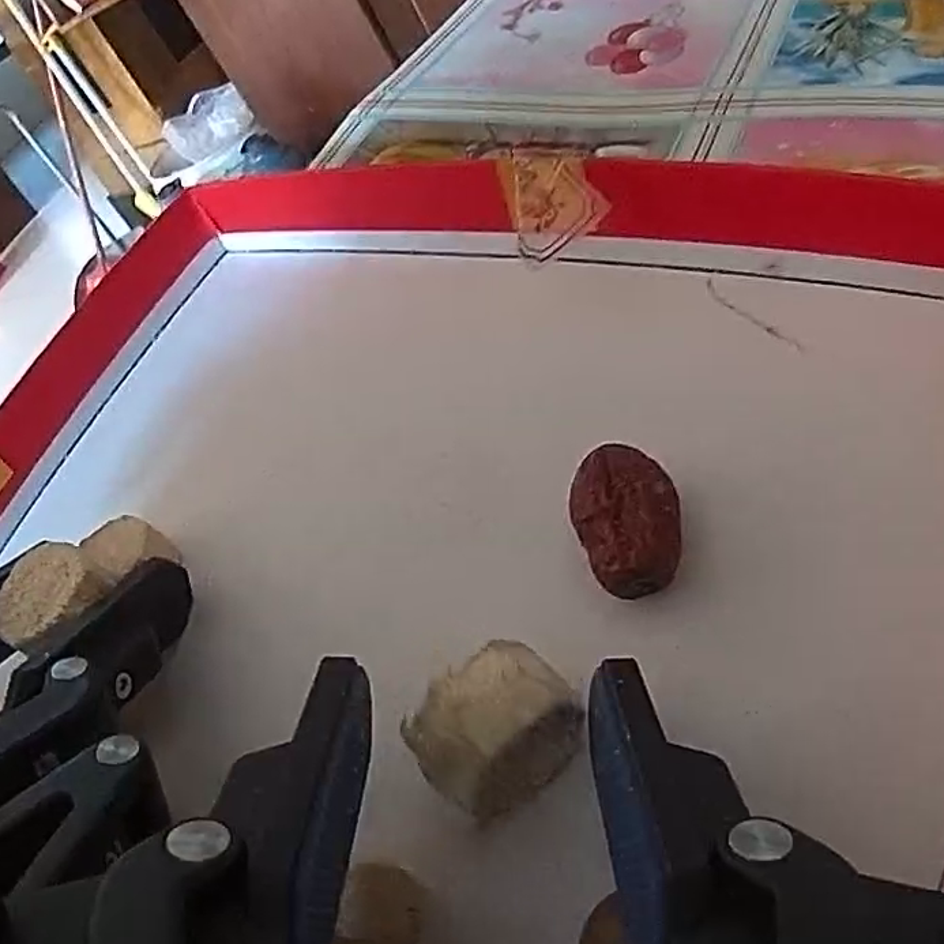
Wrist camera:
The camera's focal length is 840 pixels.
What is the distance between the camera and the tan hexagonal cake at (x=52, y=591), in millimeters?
Approximately 158 mm.
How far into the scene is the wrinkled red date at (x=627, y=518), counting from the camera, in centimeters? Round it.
Approximately 14 cm.
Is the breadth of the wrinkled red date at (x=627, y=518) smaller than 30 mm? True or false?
True.
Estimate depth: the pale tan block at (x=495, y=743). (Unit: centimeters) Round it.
Approximately 12 cm.
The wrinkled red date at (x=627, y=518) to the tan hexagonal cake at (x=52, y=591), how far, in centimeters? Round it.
Approximately 12 cm.
